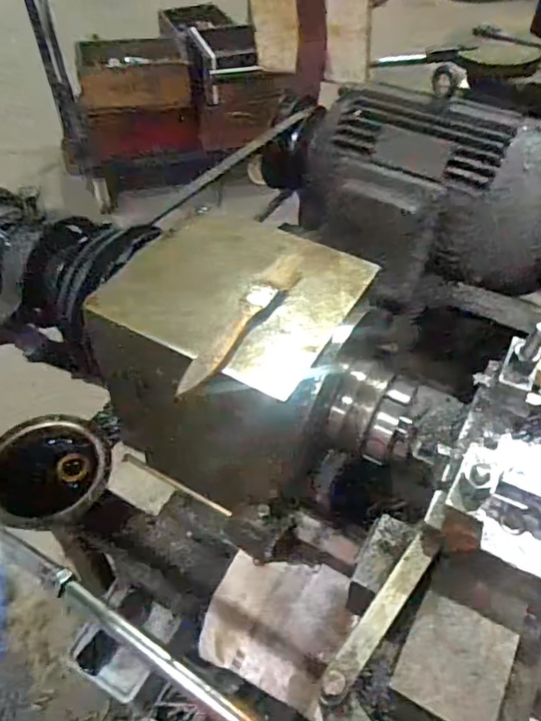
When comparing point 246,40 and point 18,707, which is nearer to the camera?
point 18,707

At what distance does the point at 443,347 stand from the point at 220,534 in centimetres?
31.8

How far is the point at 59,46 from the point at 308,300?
235.3cm

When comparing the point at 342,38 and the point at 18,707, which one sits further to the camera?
the point at 18,707

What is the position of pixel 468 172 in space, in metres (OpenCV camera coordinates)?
(0.212, -0.201, 0.609)

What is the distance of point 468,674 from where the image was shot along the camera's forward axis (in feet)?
1.248

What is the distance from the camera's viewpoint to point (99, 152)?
2.238 meters

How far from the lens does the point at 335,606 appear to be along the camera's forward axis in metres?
0.533

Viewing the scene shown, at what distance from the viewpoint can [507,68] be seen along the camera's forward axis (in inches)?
46.68

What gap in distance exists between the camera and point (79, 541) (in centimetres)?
62.0

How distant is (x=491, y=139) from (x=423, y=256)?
0.146 meters

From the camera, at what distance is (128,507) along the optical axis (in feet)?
2.061

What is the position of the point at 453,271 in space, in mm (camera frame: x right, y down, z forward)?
(197, -96, 614)

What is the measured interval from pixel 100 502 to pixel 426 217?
461 mm

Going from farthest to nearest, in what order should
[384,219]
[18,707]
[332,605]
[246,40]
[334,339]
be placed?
[246,40]
[18,707]
[384,219]
[332,605]
[334,339]

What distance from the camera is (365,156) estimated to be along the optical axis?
2.110 feet

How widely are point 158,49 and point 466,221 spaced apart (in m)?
1.985

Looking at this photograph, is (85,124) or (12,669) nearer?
(12,669)

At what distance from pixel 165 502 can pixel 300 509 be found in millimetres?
200

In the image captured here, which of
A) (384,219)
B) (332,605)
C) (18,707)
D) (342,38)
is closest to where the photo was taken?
(332,605)

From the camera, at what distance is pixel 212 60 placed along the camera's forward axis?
6.150 feet

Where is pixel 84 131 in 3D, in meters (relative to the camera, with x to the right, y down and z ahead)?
(-0.715, -0.879, 2.189)

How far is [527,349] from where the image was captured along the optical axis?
1.466 ft
